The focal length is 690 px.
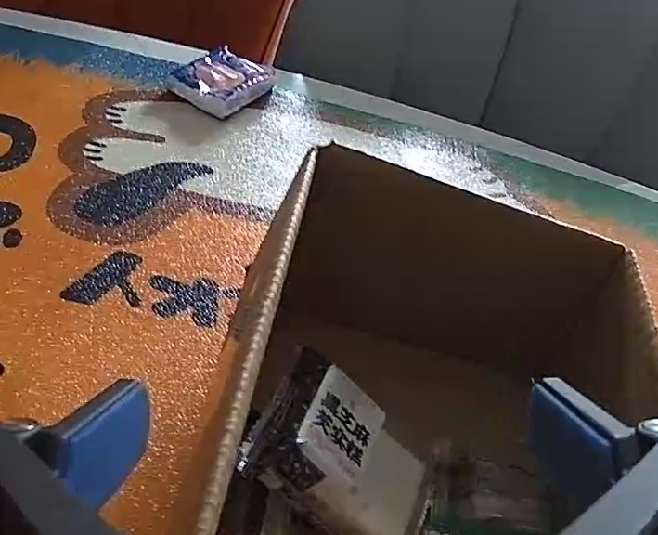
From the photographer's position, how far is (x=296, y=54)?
2.069 ft

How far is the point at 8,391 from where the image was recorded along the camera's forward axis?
0.884 ft

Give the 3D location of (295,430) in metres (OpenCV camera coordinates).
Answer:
(-0.011, 0.055, 0.231)

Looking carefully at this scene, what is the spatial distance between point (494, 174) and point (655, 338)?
0.281 meters

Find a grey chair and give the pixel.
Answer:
[496,21]

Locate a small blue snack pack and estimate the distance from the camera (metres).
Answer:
(220, 80), 0.471 metres

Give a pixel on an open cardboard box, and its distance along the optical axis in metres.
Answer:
(446, 236), 0.303 metres

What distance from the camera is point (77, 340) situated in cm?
30.0

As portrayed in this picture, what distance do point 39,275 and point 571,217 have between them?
0.372 meters

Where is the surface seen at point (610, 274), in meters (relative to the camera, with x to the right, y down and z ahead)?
(0.129, 0.004, 0.300)

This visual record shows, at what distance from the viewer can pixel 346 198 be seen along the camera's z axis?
0.297 m

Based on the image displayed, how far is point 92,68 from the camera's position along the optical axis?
473mm

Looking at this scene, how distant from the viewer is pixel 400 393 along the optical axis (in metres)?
0.319

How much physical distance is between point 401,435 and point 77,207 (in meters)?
0.211

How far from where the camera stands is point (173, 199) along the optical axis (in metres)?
0.390

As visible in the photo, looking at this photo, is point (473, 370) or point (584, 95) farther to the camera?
point (584, 95)

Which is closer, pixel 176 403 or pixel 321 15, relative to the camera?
pixel 176 403

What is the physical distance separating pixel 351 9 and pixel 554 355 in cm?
43.3

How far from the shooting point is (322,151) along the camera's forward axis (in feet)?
0.940

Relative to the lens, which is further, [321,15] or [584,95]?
[584,95]
